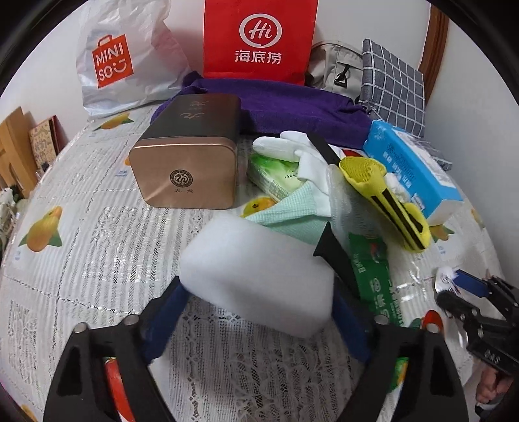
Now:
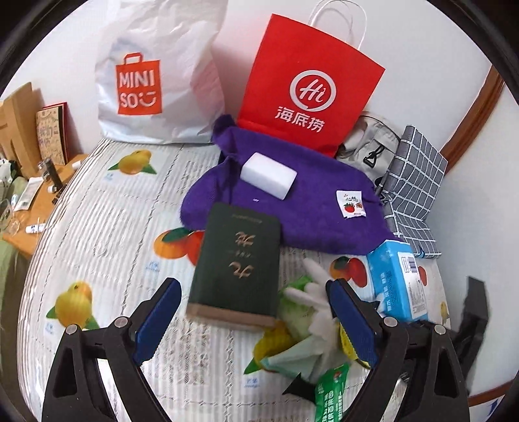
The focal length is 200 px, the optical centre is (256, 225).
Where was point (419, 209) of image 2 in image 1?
[412, 123]
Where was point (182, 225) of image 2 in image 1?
hidden
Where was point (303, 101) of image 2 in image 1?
[254, 40]
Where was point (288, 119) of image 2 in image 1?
[247, 59]
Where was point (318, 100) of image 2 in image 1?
[268, 36]
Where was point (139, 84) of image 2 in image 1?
[112, 56]
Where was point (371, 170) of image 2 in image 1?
[346, 90]
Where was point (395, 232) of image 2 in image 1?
hidden
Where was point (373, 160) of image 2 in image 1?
[344, 80]
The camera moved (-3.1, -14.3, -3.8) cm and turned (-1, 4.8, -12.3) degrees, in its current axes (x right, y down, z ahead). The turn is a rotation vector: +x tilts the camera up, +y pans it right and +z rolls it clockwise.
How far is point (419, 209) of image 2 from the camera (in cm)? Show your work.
Same point in image 1: (412, 123)
Lens distortion: too large to triangulate
Depth by eye ≈ 43.1 cm
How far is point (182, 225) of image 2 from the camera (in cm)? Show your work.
Same point in image 1: hidden, so can't triangulate
Depth by eye ≈ 24.8 cm
